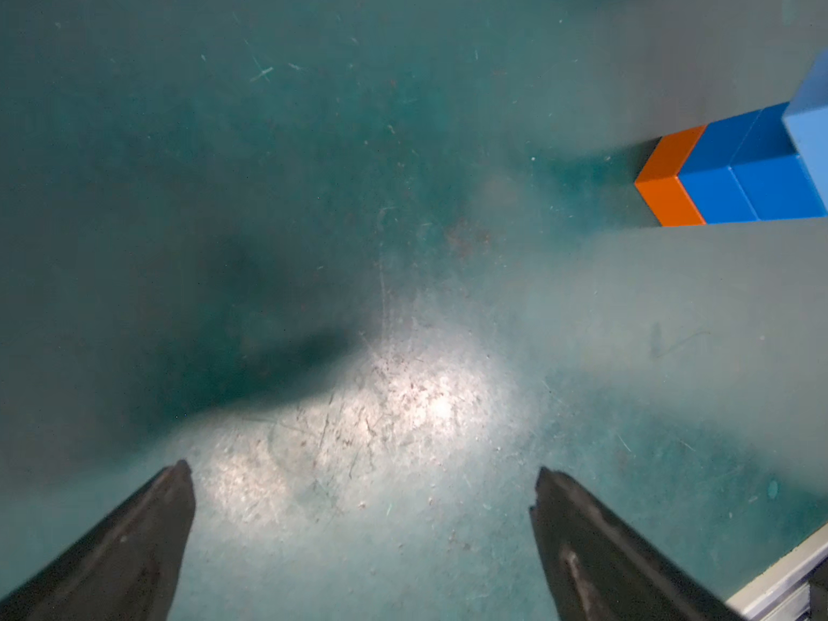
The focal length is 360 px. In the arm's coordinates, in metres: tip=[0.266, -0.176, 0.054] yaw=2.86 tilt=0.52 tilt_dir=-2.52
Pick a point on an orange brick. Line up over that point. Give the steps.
Orange brick: pixel (657, 183)
Going straight down, the gripper lands at: (327, 425)
Offset right in the picture ≈ 0.154 m
Offset up in the picture ≈ 0.091 m
Picture right, in the arm's axes = (cos(yaw), sin(yaw)) = (cos(2.86), sin(2.86)) = (-0.961, 0.278)
Picture up, in the arm's axes = (-sin(yaw), cos(yaw)) = (-0.278, -0.961)
Move = offset right · picture right + offset up · picture up = 0.154 · (-0.961, 0.278) + 0.091 · (-0.278, -0.961) = (-0.173, -0.045) m
Target = tip + move = (0.266, -0.176) + (-0.173, -0.045) = (0.093, -0.221) m
Length of the move = √((-0.173)² + (-0.045)²) = 0.179 m
Already lined up (within 0.02 m)? 0.179 ≥ 0.02, so no
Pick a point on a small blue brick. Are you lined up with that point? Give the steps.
Small blue brick: pixel (708, 179)
Going straight down, the gripper lands at: (327, 425)
Offset right in the picture ≈ 0.153 m
Offset up in the picture ≈ 0.089 m
Picture right, in the arm's axes = (cos(yaw), sin(yaw)) = (cos(2.86), sin(2.86)) = (-0.961, 0.278)
Picture up, in the arm's axes = (-sin(yaw), cos(yaw)) = (-0.278, -0.961)
Move = offset right · picture right + offset up · picture up = 0.153 · (-0.961, 0.278) + 0.089 · (-0.278, -0.961) = (-0.172, -0.043) m
Target = tip + move = (0.266, -0.176) + (-0.172, -0.043) = (0.094, -0.219) m
Length of the move = √((-0.172)² + (-0.043)²) = 0.177 m
Lined up (within 0.02 m)? 0.177 ≥ 0.02, so no
